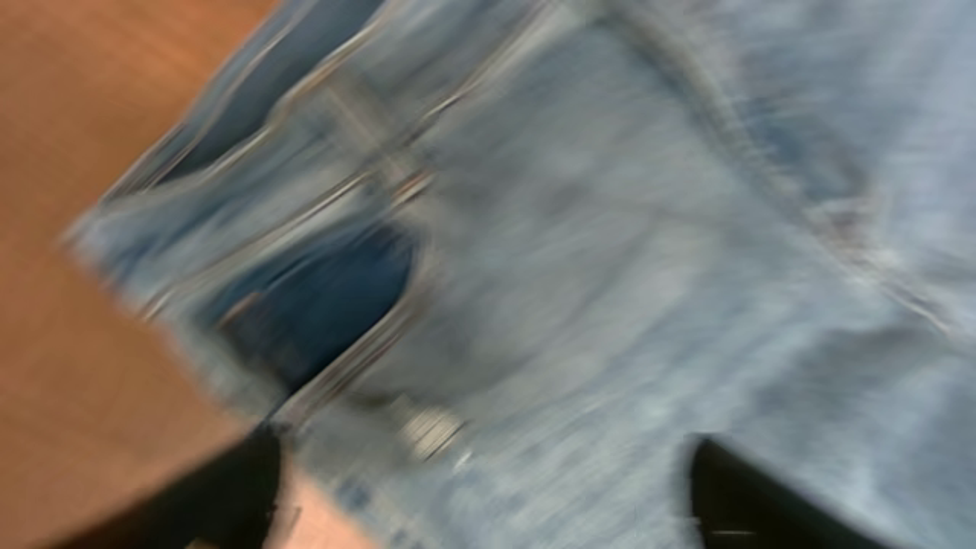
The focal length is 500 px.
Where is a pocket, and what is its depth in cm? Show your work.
Location: (310, 299)
Opposite edges: (238, 359), (392, 227)
Span in the image = √((392 - 238)² + (359 - 227)²) = 203 px
Real span ≈ 8.0 cm
Depth = focal length × real span / span in the image = 500 × 8.0 / 203 = 19.7 cm
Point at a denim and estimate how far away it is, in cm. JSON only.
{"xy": [581, 226], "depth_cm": 19.6}
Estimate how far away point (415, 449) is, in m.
0.202
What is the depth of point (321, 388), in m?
0.197
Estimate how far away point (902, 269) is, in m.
0.207
